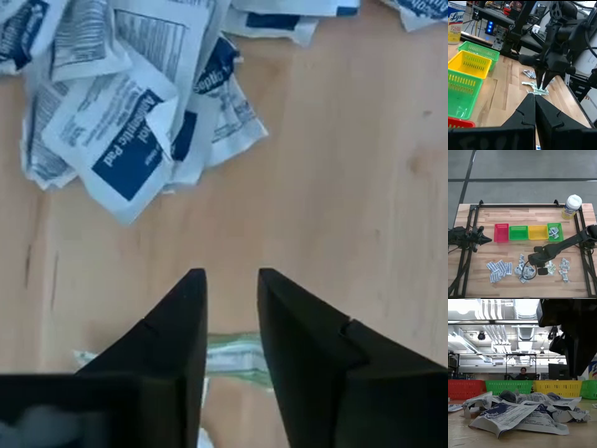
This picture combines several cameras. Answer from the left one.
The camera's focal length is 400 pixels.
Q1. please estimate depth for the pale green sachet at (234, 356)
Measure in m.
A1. around 0.166 meters

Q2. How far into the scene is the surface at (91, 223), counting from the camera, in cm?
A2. around 16.3 centimeters

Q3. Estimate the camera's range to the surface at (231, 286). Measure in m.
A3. around 0.164 meters

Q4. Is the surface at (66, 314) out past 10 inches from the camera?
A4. no

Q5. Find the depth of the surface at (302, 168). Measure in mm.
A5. around 158 millimeters

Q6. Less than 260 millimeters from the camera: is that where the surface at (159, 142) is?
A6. yes

